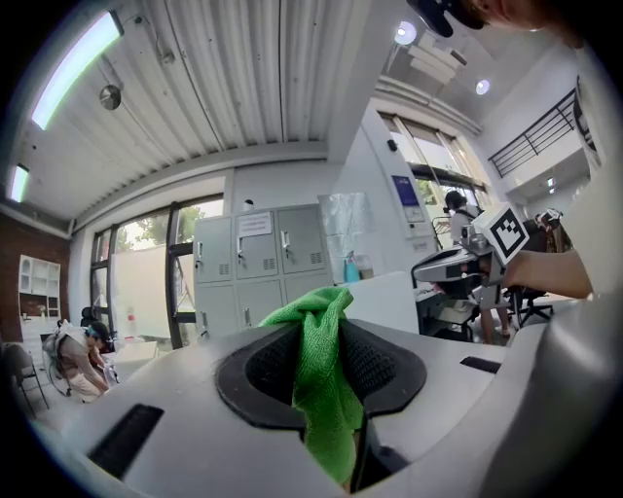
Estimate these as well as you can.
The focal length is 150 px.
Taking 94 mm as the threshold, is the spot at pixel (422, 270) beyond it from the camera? yes
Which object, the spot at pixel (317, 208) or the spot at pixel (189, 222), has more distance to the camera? spot at pixel (189, 222)
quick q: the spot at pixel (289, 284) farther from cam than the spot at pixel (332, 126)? no
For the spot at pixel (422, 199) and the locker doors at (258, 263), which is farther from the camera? spot at pixel (422, 199)
